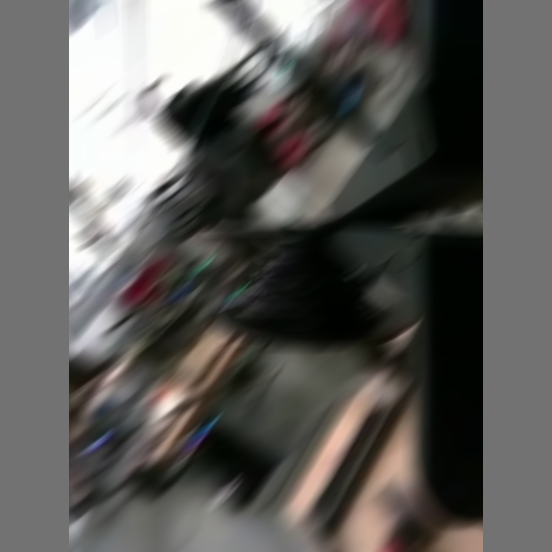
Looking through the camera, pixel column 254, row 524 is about 7.2ft away.
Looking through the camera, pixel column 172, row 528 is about 9.7ft away.
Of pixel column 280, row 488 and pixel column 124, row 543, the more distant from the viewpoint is pixel column 124, row 543.
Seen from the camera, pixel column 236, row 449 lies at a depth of 7.5ft.
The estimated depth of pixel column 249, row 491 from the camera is 7.7ft.
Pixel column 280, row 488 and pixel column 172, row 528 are 4.3ft apart.
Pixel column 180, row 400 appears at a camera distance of 7.2ft.
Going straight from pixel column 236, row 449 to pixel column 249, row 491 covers 1.0ft.
